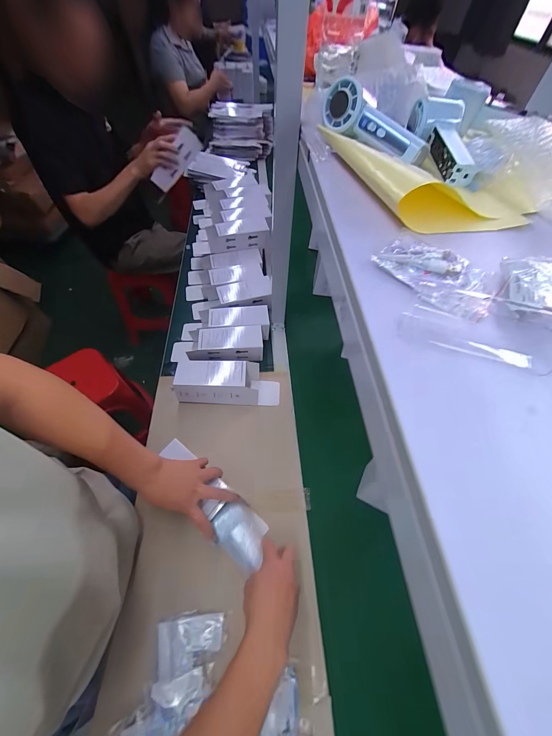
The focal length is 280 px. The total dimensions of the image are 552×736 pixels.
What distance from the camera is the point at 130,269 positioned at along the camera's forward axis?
141.3 cm

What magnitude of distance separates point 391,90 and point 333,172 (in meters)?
0.183

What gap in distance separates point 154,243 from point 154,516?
1.227m

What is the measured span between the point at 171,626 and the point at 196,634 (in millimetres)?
44

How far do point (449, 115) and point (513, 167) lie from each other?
0.138 metres

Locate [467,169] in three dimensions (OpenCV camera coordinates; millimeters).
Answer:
(235, -243, 344)

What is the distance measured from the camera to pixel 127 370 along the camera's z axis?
5.827 feet

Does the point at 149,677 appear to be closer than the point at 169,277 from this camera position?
Yes

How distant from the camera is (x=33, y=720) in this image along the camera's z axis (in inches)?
9.28

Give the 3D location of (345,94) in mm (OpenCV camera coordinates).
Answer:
(92, -362, 371)

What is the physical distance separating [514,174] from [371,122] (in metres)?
0.187

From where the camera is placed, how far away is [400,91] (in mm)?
433

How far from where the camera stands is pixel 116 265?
1.415m

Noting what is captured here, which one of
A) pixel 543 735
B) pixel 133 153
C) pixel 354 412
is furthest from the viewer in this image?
pixel 133 153

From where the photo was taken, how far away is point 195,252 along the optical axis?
1.032 metres

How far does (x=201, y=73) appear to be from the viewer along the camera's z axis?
1.797 m

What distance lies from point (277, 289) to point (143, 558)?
2.763 ft

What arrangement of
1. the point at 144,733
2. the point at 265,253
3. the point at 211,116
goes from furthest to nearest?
the point at 211,116 > the point at 265,253 > the point at 144,733

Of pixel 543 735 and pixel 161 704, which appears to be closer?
pixel 543 735

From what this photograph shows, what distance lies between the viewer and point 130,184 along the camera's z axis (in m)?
1.008

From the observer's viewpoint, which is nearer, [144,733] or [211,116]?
[144,733]

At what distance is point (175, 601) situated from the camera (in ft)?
1.539

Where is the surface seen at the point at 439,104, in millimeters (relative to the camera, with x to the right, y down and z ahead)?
(223, -359, 383)
